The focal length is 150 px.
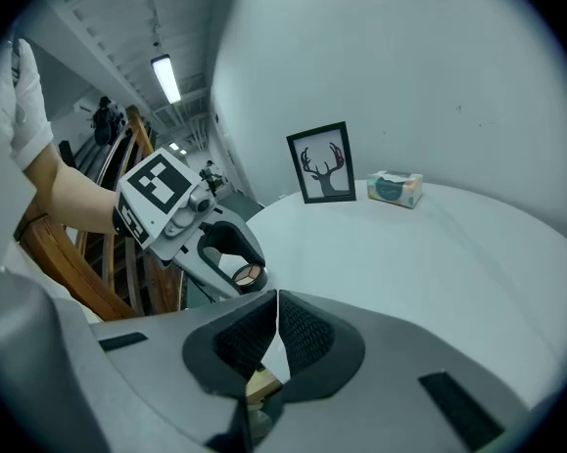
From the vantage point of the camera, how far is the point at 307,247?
29.8 centimetres

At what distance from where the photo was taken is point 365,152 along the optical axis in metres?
0.495

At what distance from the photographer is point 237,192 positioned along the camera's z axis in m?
3.916

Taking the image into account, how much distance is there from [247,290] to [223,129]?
280.5 cm

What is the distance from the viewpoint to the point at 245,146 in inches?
66.69

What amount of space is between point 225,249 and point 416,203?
16.88 inches

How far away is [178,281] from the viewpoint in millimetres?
1261

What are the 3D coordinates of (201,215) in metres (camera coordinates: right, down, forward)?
(-0.104, -0.013, 0.173)

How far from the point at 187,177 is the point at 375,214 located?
1.177ft

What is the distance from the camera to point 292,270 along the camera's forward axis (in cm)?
25.9

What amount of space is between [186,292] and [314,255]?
1.589m

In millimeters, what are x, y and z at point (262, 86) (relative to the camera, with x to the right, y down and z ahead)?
(-137, -956, 770)

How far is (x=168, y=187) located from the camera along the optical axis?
0.410 ft

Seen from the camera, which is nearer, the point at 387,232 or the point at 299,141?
the point at 387,232

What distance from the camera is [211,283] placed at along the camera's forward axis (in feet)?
0.511

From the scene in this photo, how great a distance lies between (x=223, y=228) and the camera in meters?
0.204

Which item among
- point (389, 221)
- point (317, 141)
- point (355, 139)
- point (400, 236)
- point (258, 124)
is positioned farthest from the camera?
point (258, 124)

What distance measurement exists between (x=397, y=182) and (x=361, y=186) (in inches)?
6.21

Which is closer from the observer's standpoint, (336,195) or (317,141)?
(317,141)

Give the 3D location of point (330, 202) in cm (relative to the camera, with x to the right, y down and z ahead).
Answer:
(13.6, -7.0, 41.4)

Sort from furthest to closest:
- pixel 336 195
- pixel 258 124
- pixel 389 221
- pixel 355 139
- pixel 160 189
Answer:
pixel 258 124 → pixel 355 139 → pixel 336 195 → pixel 389 221 → pixel 160 189

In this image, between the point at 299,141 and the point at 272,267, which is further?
the point at 299,141

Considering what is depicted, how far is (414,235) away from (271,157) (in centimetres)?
125.2
